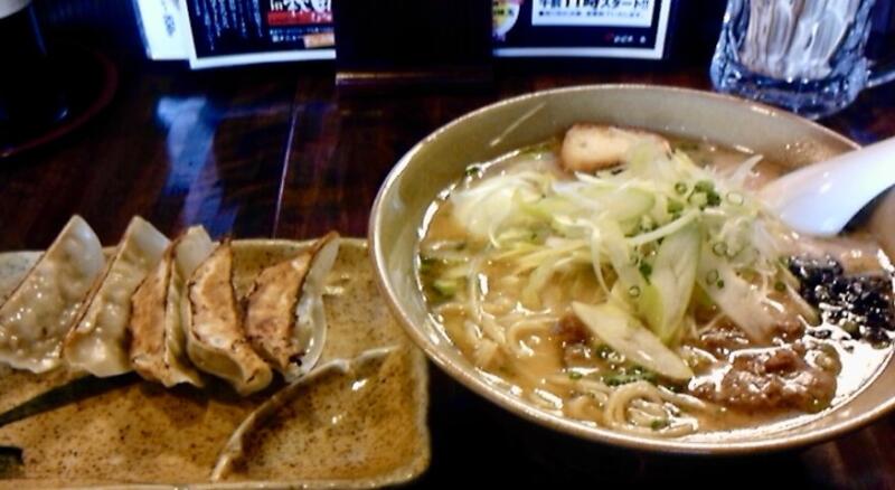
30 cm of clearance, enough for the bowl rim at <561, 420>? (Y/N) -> Y
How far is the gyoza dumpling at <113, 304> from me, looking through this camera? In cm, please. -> roughly 62.2 cm
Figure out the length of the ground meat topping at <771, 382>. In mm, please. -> roughly 56 mm
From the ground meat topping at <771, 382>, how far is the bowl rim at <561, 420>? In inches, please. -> roughly 3.9 in
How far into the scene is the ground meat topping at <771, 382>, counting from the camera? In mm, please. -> roughly 530 mm
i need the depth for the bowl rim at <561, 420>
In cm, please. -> roughly 48.4 cm
